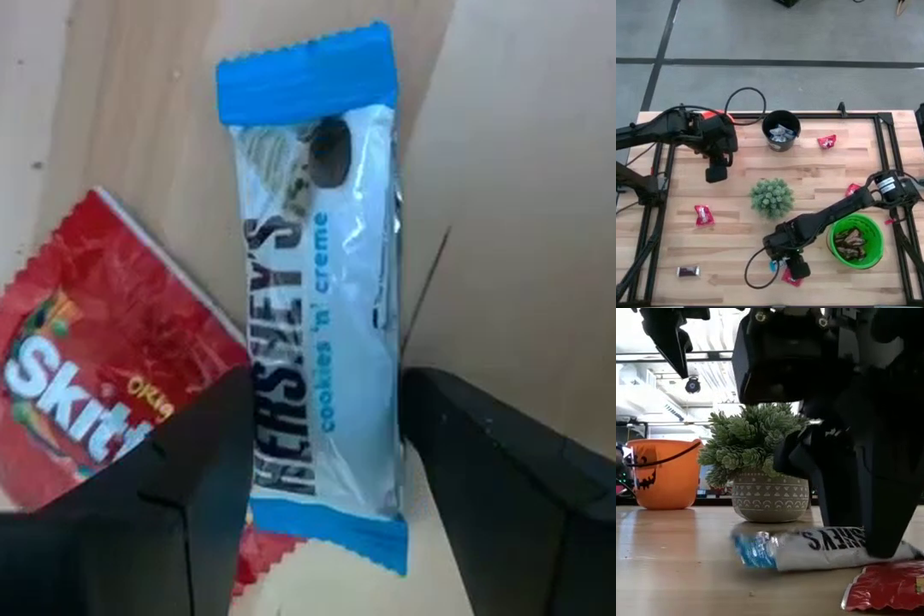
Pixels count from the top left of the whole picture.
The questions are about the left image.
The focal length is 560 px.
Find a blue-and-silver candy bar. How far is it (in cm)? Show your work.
Location: (319, 325)
Edge pixels: (305, 42), (330, 540)
Apparent size = √((330 − 305)² + (540 − 42)²) = 499 px
True size ≈ 8.9 cm
Depth = focal length × true size ÷ apparent size = 560 × 8.9 ÷ 499 = 10.0 cm
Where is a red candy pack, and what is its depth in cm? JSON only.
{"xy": [98, 430], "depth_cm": 11.5}
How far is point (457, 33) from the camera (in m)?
0.093
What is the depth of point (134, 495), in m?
0.060
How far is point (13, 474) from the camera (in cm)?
12.3
